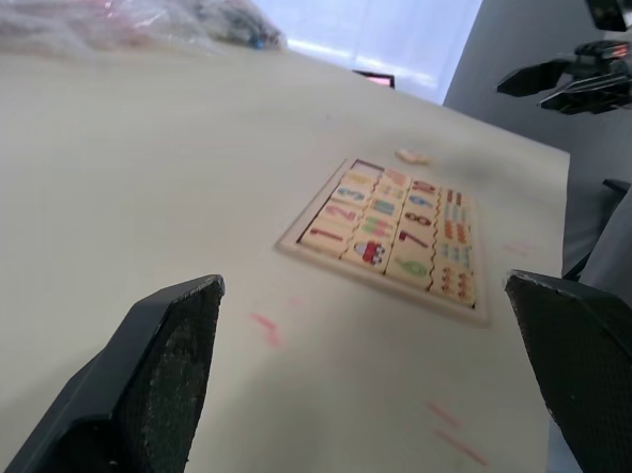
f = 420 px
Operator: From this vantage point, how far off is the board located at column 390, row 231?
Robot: Approximately 297 millimetres.
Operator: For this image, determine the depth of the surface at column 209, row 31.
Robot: Approximately 762 millimetres.
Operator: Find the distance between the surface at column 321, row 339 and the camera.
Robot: Approximately 188 millimetres.
